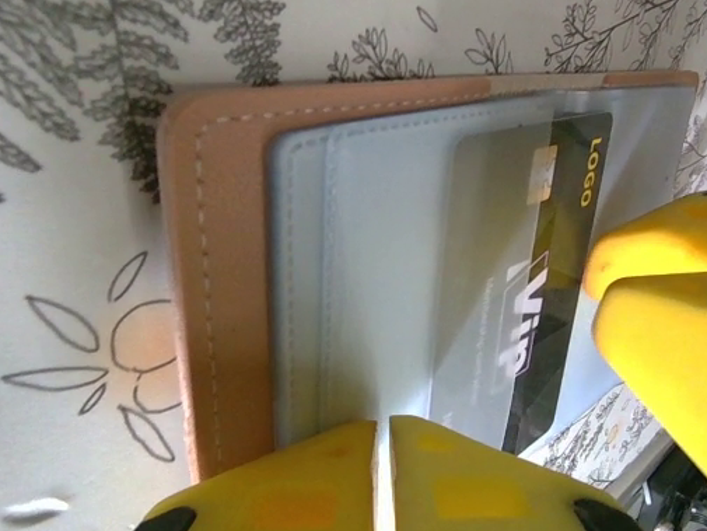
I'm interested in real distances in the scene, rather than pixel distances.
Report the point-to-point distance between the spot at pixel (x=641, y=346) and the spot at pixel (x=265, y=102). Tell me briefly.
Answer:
8.0cm
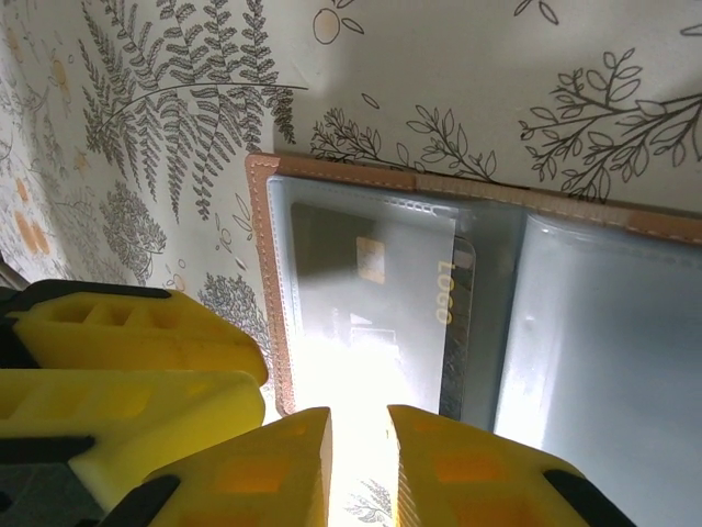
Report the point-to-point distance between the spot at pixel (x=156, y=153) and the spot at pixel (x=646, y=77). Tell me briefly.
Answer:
17.0cm
